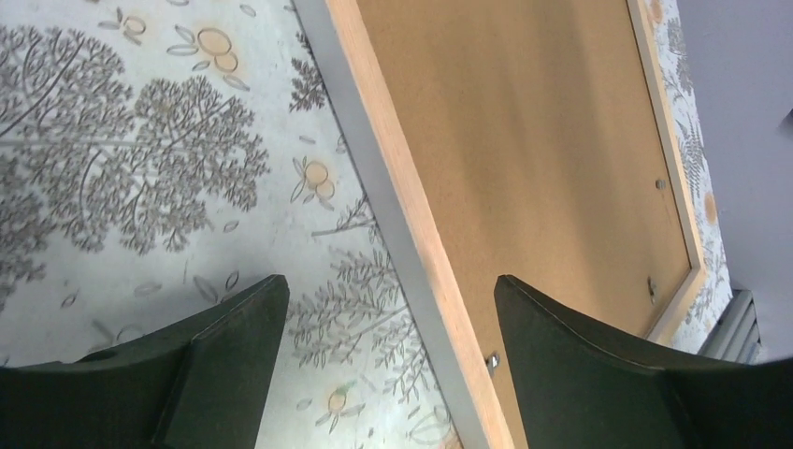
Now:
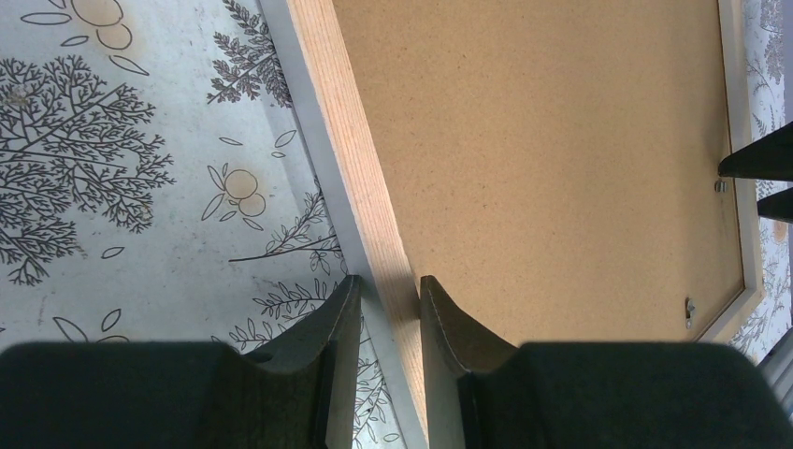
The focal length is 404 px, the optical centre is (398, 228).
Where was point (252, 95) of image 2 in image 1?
[320, 105]
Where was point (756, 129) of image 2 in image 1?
[679, 131]
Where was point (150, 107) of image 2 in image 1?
[251, 113]
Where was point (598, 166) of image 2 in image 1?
[569, 158]
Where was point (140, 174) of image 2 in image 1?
[247, 165]
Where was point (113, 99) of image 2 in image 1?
[227, 108]
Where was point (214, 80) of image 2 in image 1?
[293, 94]
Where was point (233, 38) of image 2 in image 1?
[304, 62]
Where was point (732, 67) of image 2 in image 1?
[656, 81]
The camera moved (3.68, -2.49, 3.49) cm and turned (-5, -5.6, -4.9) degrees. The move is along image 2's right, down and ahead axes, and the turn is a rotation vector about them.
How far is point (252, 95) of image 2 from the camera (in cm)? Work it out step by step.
In image 1: (320, 105)
Lens distortion: small
With the camera's turn undone = (320, 105) rotated by (5, 5.6, 4.9) degrees = (371, 62)
Parallax in x = 371 - 252 = 119 px
Pixels from centre = 371 - 398 = -27 px
Depth = (focal length · move right - pixels from centre · move ahead) / parallax = (404 · 3.68 - (-27) · 3.49) / 119 = (1486.72 - (-94.23)) / 119 = 1580.95 / 119 = 13.3 cm
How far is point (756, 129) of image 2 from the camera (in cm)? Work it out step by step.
In image 1: (679, 131)
Lens distortion: small
With the camera's turn undone = (679, 131) rotated by (5, 5.6, 4.9) degrees = (760, 112)
Parallax in y = 112 - 129 = -17 px
Pixels from centre = 112 - 228 = -116 px
Depth = (focal length · move down - pixels from centre · move ahead) / parallax = (404 · (-2.49) - (-116) · 3.49) / (-17) = (-1005.96 - (-404.84)) / (-17) = -601.12 / (-17) = 35.4 cm
